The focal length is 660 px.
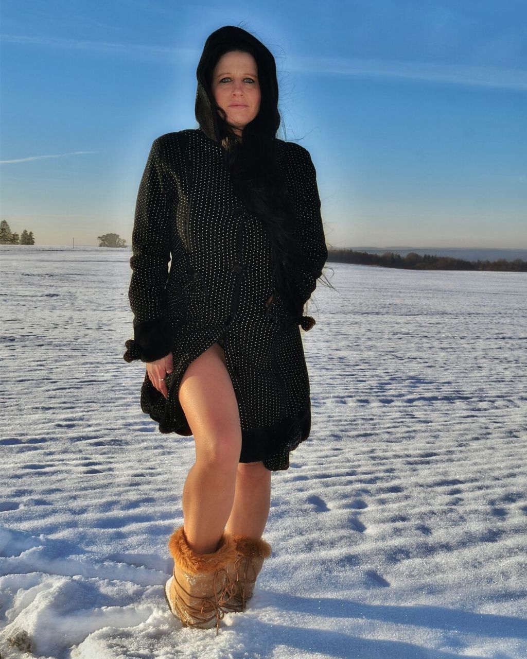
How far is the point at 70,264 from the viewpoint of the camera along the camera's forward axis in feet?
84.7

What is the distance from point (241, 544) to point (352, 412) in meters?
3.22

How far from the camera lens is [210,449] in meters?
2.13

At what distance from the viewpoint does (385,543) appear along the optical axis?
120 inches

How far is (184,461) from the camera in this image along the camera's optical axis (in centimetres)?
407

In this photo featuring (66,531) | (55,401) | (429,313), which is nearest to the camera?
(66,531)

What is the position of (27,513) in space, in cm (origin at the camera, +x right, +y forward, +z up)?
(-113, 314, -88)

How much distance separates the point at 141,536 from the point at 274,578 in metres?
0.67

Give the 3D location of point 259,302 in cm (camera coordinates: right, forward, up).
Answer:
(-2, 236, 10)

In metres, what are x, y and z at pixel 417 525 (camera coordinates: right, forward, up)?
(0.77, 3.29, -0.98)

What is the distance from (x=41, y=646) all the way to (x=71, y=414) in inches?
116

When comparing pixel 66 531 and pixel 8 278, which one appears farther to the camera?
pixel 8 278

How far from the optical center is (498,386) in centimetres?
686

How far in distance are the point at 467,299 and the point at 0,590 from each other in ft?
53.9

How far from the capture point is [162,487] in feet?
11.8

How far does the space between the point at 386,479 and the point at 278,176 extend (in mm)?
2232

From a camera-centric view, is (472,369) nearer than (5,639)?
No

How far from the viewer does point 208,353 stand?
7.43 ft

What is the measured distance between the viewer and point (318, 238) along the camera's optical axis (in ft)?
8.29

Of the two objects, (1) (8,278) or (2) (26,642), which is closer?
(2) (26,642)

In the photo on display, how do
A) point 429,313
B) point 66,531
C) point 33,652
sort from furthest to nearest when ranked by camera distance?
point 429,313 → point 66,531 → point 33,652

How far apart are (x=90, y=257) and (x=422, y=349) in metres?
26.1

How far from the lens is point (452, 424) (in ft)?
17.4
